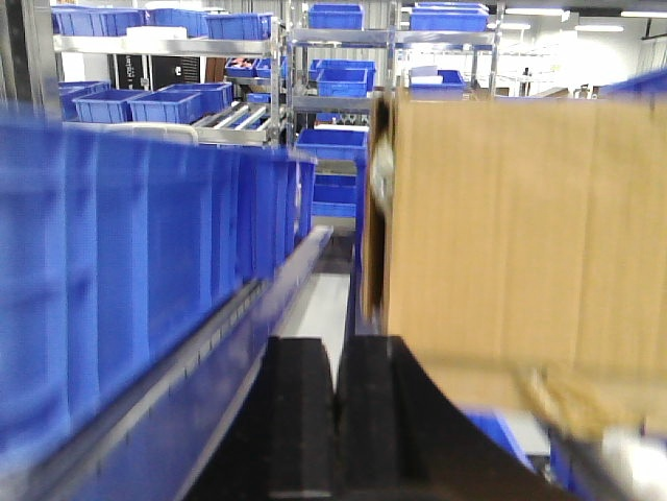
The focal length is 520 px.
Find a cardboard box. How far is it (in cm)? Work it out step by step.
Position in the image: (517, 256)
Opposite edges: (512, 406), (523, 100)
Apparent size = √((523 - 512)² + (406 - 100)²) = 306 px
Real size ≈ 17.3 cm
Depth = focal length × real size / apparent size = 520 × 17.3 / 306 = 29.4 cm
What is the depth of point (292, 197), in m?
0.692
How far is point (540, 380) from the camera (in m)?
0.294
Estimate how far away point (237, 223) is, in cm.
58.7
